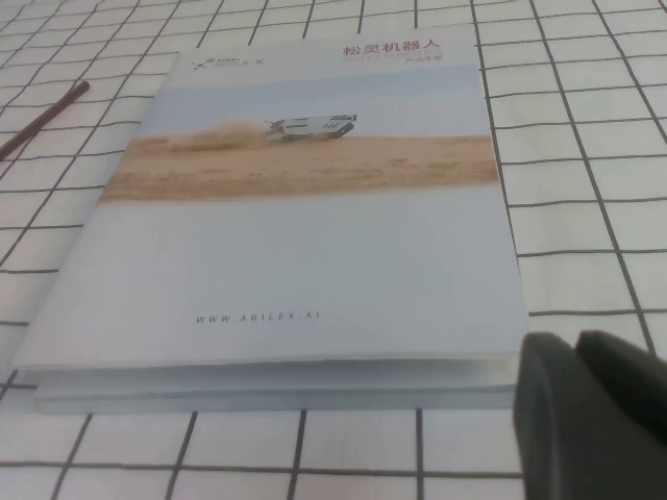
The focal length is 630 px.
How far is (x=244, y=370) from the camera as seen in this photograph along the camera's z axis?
26.6cm

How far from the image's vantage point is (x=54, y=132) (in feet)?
1.588

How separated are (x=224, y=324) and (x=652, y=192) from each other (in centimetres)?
23.1

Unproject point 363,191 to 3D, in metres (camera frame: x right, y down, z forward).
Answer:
(0.020, -0.034, 0.327)

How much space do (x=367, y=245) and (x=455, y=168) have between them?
72mm

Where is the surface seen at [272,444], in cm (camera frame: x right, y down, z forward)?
(-2.1, 7.6, 25.7)

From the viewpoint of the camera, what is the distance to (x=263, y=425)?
26.4cm

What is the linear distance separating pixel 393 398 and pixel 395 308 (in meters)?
0.037

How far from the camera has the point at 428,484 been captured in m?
0.233

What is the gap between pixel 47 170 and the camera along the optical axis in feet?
1.460

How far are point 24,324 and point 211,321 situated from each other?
122mm

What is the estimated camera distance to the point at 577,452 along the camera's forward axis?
0.077 m

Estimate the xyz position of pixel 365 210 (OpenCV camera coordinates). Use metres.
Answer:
(0.020, -0.023, 0.316)

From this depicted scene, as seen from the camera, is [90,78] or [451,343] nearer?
[451,343]

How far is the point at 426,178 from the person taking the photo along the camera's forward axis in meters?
0.326

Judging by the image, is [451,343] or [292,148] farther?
[292,148]

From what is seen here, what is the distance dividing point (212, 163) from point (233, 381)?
0.151 meters

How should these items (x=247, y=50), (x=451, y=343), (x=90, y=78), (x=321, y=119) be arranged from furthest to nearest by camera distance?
(x=90, y=78)
(x=247, y=50)
(x=321, y=119)
(x=451, y=343)

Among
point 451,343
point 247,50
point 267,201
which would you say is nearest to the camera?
point 451,343

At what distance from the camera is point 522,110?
0.405 meters

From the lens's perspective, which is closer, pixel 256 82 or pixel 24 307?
pixel 24 307

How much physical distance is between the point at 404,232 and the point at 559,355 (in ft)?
0.655

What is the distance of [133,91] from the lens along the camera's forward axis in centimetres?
51.8
